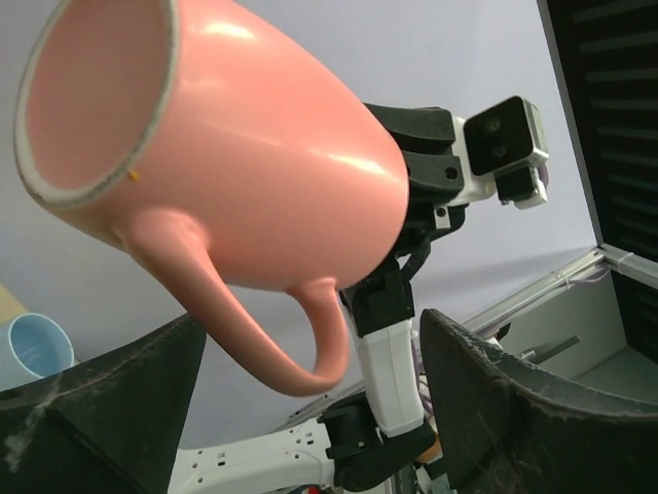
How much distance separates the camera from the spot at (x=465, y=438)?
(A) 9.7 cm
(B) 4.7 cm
(A)
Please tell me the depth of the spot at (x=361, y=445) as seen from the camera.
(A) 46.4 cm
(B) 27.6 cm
(A)
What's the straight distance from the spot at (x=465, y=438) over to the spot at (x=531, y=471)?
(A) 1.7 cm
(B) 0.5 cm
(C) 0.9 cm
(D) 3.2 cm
(D)
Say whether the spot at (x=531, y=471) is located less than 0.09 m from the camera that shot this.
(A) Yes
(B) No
(A)
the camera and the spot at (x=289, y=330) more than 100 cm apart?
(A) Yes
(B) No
(B)
